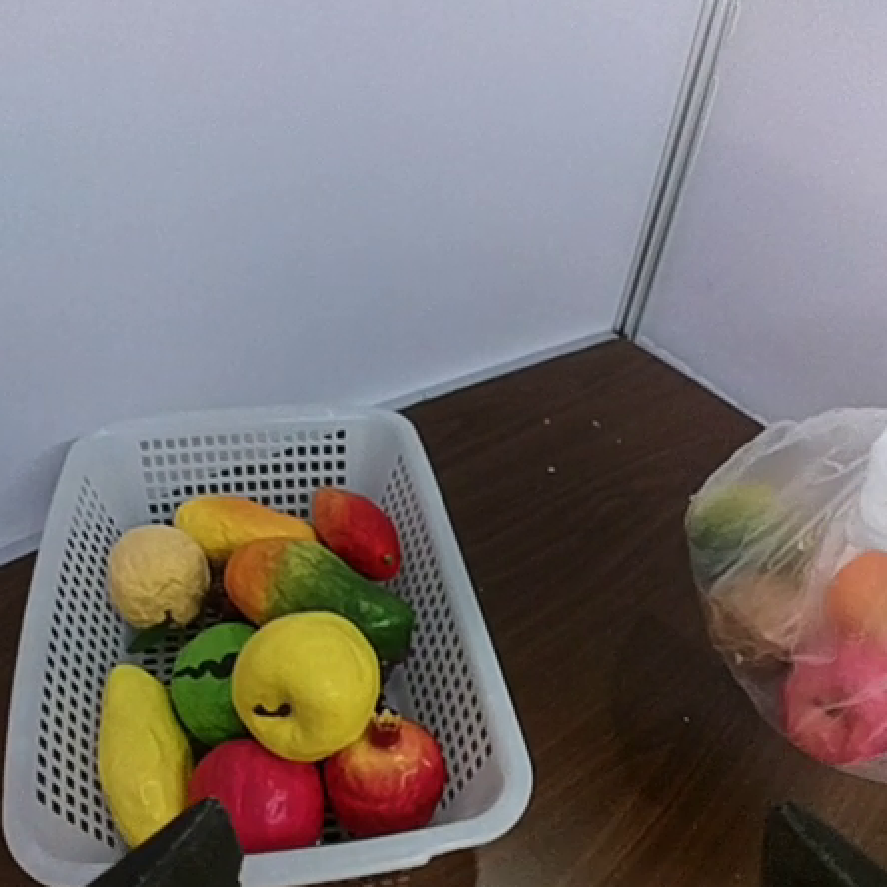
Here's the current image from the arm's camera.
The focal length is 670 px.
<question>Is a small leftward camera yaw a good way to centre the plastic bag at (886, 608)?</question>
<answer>no</answer>
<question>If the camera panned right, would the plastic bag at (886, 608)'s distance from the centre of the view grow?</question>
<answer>no</answer>
